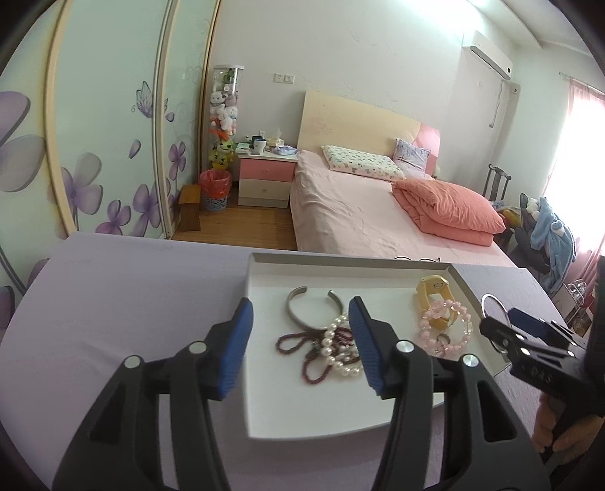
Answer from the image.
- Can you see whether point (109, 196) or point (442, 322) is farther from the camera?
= point (109, 196)
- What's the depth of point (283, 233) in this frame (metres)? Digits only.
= 1.696
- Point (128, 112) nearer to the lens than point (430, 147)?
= yes
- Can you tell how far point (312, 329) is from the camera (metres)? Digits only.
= 0.232
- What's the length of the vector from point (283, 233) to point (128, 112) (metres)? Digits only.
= 1.300
